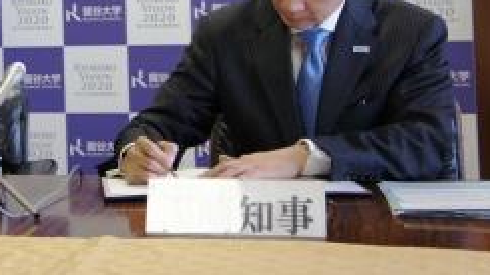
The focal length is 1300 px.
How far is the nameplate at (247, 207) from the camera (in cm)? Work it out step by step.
Edge pixels: (146, 205), (327, 209)
True span ~ 23.6 cm
Span in the image = sqrt((327 - 146)**2 + (209 - 205)**2) = 181 px
Depth = focal length * true span / span in the image = 1300 * 23.6 / 181 = 169.5 cm
